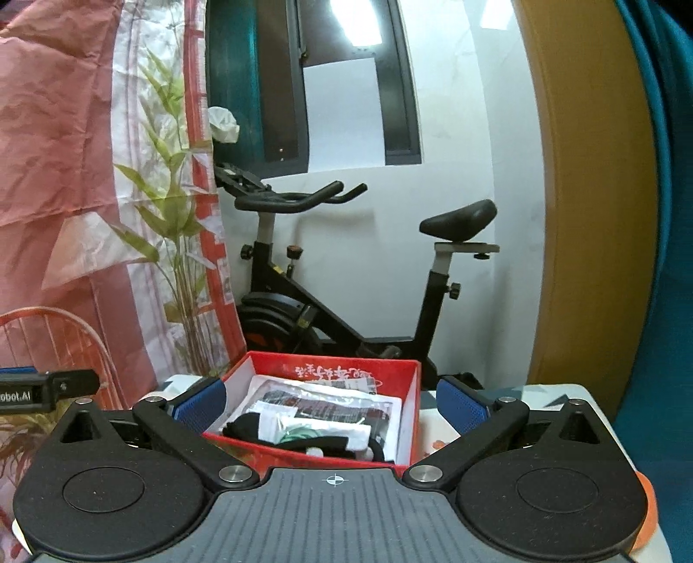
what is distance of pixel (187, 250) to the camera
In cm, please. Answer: roughly 80.4 cm
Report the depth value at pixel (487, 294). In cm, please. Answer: roughly 118.2 cm
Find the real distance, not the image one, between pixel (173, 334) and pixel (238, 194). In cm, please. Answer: roughly 46.0 cm
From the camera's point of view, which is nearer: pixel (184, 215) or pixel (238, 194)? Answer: pixel (184, 215)
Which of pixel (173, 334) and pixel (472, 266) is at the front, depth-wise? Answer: pixel (173, 334)
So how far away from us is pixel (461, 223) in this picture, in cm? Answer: roughly 81.0 cm
